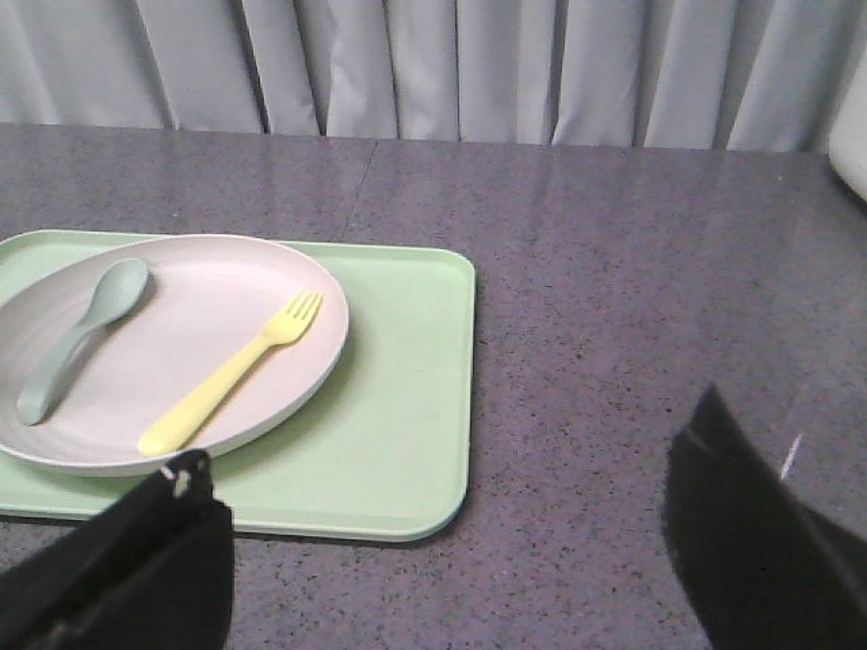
Does the spoon located at (118, 291) come before or after the image centre in a right-to-left scan?

after

Which side edge of the image, right or left, would the spoon located at (118, 291) reach first if pushed sideways along the shortest route out?

left

If a curtain were drawn across the photo starting from the left edge, would the fork located at (287, 325) be hidden before the centre is?

yes

If the image were rotated by two quarter turns, would the plate located at (218, 285) sit on the left or right?

right

Swiping the fork located at (287, 325) toward the gripper: right or left, from the camera's view?

right

